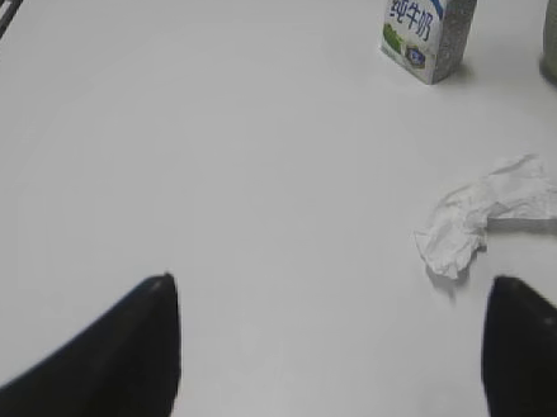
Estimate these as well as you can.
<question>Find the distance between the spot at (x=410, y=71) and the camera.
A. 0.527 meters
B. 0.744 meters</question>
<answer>A. 0.527 meters</answer>
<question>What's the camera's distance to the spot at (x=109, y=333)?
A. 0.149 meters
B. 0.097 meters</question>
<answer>B. 0.097 meters</answer>
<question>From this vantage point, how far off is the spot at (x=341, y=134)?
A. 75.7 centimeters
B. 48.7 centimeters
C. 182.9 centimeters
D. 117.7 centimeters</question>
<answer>B. 48.7 centimeters</answer>
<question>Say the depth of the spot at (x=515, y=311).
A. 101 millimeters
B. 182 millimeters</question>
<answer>A. 101 millimeters</answer>
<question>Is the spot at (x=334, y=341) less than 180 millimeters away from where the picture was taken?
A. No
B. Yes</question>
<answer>A. No</answer>
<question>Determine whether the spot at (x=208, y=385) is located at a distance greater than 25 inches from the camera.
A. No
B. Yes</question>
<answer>A. No</answer>
